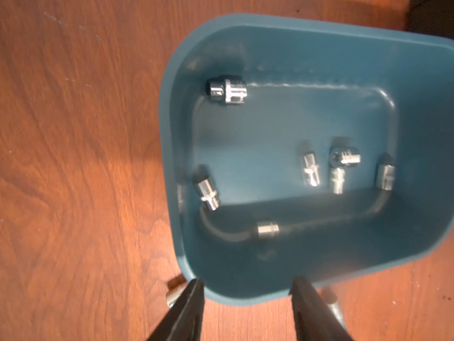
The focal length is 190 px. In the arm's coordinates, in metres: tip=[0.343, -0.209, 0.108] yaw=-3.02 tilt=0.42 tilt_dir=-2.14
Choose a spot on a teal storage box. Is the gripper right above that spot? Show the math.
Teal storage box: pixel (169, 117)
Going straight down, the gripper lands at: (224, 214)
Offset right in the image ~ -0.037 m
Offset up in the image ~ 0.077 m
Image right, in the arm's axes = (cos(yaw), sin(yaw)) = (cos(-3.02), sin(-3.02)) = (-0.993, -0.121)
Image up, in the arm's axes = (-sin(yaw), cos(yaw)) = (0.121, -0.993)
Move = offset right * image right + offset up * image up = -0.037 * (-0.993, -0.121) + 0.077 * (0.121, -0.993) = (0.046, -0.072) m
Target = tip + move = (0.343, -0.209) + (0.046, -0.072) = (0.389, -0.281) m
Distance to move = sqrt(0.046**2 + (-0.072)**2) = 0.085 m
Lined up (within 0.02 m)? 0.085 >= 0.02, so no
